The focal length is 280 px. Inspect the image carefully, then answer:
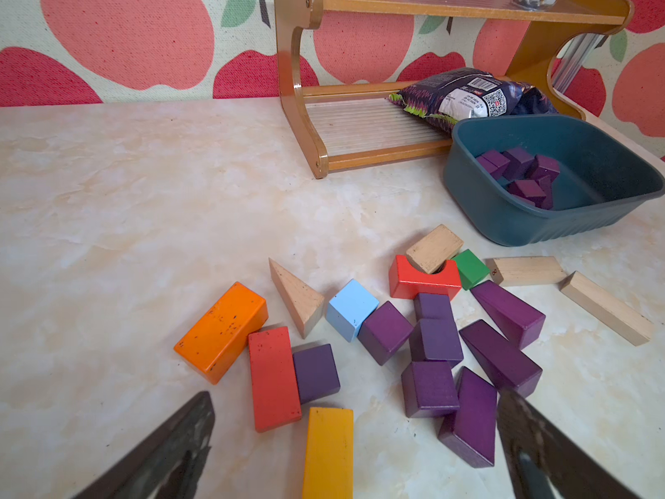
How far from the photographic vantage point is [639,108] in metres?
0.53

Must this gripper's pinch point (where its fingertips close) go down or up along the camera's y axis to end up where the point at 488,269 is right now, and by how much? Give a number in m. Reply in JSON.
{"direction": "up", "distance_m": 0.030}

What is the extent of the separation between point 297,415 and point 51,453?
0.15 m

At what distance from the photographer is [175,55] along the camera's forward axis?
1.386 ft

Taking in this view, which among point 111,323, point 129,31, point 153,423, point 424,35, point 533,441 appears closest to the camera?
point 533,441

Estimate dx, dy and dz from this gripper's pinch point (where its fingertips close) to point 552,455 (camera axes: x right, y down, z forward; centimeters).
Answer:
(4.7, -0.1, -3.0)

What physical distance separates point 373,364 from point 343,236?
0.414ft

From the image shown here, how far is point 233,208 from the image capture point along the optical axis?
0.31 metres

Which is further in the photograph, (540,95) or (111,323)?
(540,95)

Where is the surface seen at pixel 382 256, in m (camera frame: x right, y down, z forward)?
(0.053, 0.007, 0.288)

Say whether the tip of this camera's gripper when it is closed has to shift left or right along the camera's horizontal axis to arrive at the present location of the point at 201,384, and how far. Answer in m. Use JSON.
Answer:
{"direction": "left", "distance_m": 0.099}

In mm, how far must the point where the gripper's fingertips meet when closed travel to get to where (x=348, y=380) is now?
129

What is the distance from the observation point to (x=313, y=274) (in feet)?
0.88

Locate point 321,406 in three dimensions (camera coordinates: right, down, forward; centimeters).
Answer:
(-0.7, 10.5, 20.4)

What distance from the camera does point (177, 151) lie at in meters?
0.36

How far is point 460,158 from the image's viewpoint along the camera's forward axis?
1.027ft

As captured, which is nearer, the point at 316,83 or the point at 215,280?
the point at 215,280

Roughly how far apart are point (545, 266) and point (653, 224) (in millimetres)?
240

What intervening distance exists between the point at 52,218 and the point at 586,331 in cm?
51.9

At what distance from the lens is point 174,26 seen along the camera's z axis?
399mm

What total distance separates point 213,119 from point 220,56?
11.0 centimetres

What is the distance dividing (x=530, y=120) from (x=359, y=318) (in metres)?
0.35

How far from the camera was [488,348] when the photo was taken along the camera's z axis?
0.745ft

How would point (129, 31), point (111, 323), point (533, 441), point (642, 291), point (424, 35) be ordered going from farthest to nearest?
point (424, 35)
point (129, 31)
point (642, 291)
point (111, 323)
point (533, 441)

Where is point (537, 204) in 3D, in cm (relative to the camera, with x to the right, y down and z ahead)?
(25.3, -5.2, 32.5)

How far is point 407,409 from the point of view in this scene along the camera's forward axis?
0.20m

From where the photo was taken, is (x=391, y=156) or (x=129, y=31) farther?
(x=129, y=31)
